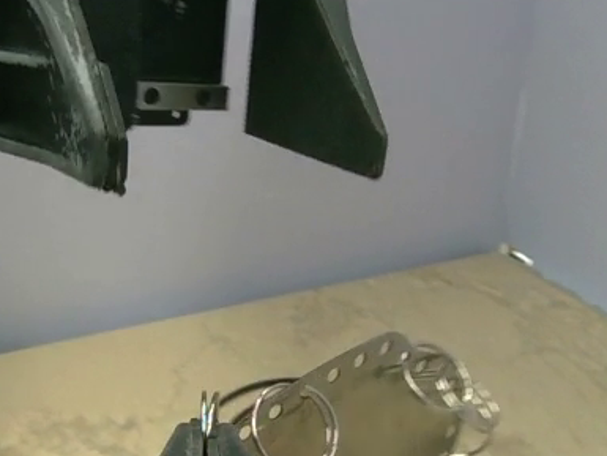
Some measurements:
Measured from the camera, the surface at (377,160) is 7.2 in away.
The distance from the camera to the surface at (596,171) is 33.0 in.
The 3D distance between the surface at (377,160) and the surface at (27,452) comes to 20.8 in.
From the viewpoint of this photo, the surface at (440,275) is 35.6 in away.
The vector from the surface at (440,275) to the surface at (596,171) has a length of 8.4 in.
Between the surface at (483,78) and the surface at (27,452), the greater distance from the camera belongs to the surface at (483,78).
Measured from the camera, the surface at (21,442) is 23.4 in away.
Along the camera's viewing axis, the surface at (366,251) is 36.4 in out.
